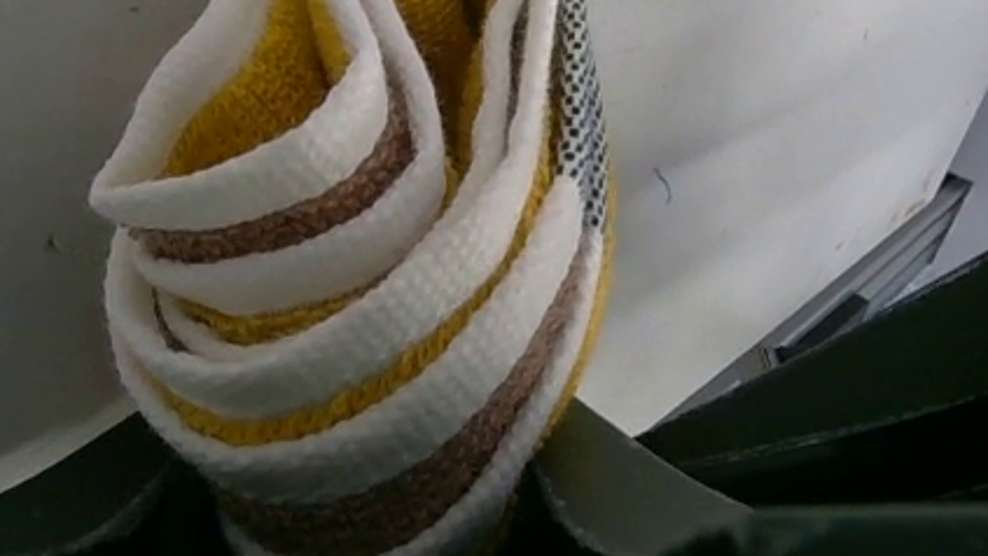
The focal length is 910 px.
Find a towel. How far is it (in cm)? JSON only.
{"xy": [351, 190], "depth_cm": 7.8}
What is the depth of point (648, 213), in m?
0.266
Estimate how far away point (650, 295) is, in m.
0.299
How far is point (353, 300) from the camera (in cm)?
8.0
